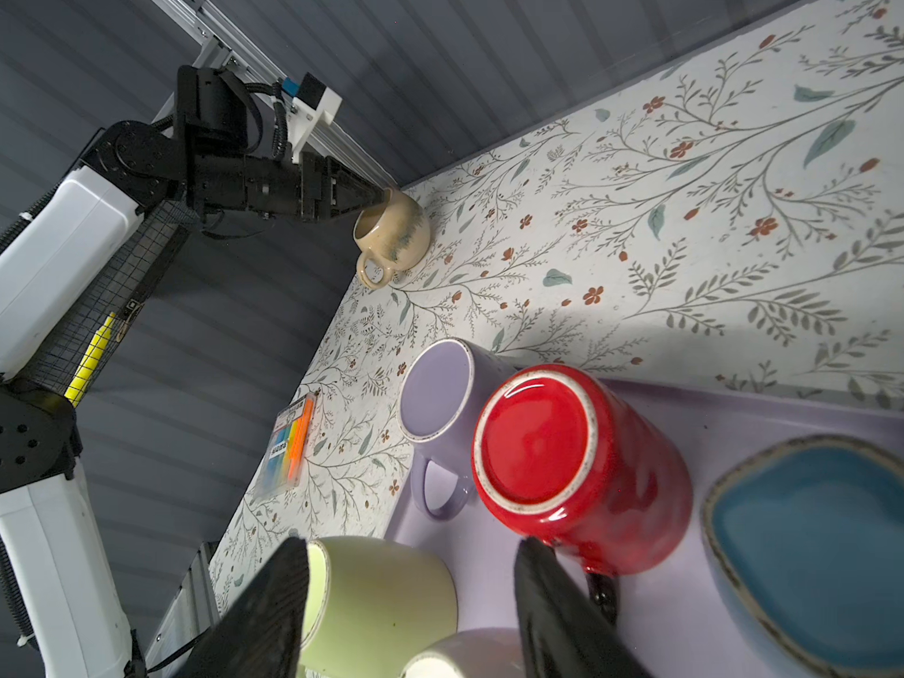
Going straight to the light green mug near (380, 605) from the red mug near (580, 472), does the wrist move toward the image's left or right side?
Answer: left
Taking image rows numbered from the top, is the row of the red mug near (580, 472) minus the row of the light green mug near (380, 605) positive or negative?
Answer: negative
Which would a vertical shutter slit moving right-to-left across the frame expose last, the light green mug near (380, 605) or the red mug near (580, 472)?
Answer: the light green mug
